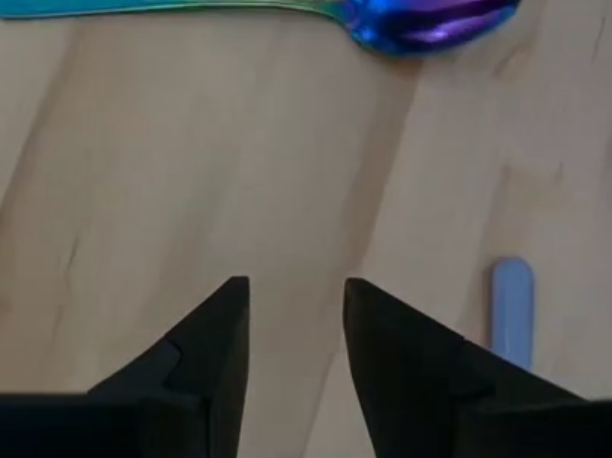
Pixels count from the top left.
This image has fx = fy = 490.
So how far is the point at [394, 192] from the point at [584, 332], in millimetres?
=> Approximately 101 mm.
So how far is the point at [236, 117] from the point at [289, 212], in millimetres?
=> Approximately 42 mm.
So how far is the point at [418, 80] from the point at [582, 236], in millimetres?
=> Approximately 97 mm.
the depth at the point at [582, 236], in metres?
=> I'd say 0.220 m.
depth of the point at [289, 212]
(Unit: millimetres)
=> Maybe 191 mm.
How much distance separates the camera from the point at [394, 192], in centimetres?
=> 20.2 cm, roughly.
